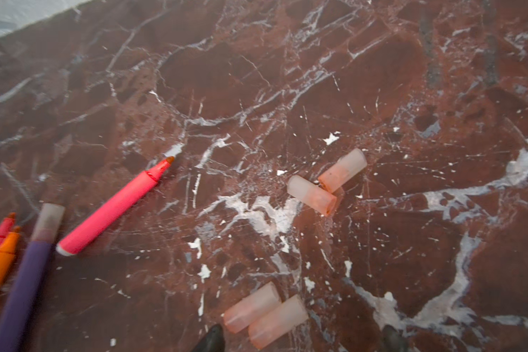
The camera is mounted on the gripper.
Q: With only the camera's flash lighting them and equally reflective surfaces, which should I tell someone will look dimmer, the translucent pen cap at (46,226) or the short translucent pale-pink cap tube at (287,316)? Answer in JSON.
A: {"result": "the translucent pen cap"}
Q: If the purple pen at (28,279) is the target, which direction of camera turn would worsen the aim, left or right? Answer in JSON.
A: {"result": "right"}
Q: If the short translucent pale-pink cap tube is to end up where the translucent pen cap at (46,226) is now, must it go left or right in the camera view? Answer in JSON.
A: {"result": "left"}
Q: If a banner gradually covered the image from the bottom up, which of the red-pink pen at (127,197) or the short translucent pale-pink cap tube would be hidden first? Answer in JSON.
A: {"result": "the short translucent pale-pink cap tube"}
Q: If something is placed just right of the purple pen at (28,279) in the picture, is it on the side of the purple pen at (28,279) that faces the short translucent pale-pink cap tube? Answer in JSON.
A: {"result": "yes"}
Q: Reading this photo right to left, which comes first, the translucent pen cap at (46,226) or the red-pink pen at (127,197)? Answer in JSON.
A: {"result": "the red-pink pen"}
